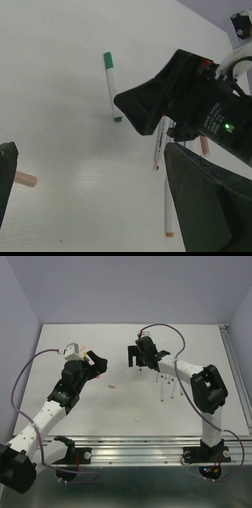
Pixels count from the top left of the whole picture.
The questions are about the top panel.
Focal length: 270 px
For this image, determine the depth of the peach cap at [24, 179]. I need it in inches.
Answer: 13.1 inches.
Is the peach cap at [24, 179] located on the left relative to the gripper in this image? Write 1 for yes and 0 for no.
Answer: 1
